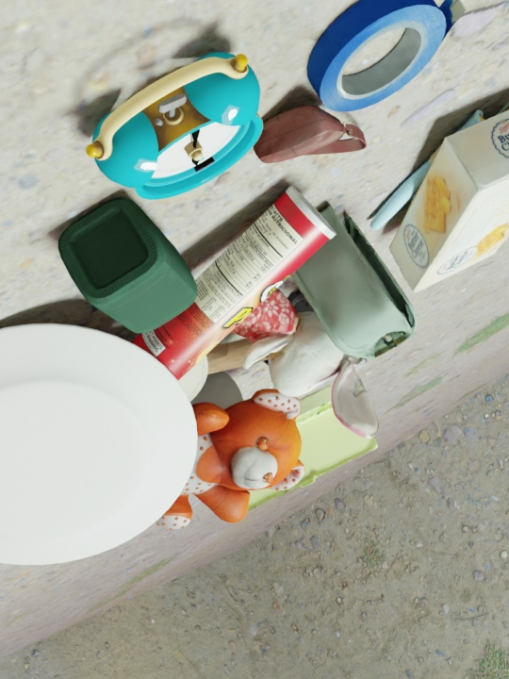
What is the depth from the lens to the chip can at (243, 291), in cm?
68.9
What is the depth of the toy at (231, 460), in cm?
87.7
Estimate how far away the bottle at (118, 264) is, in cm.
60.4
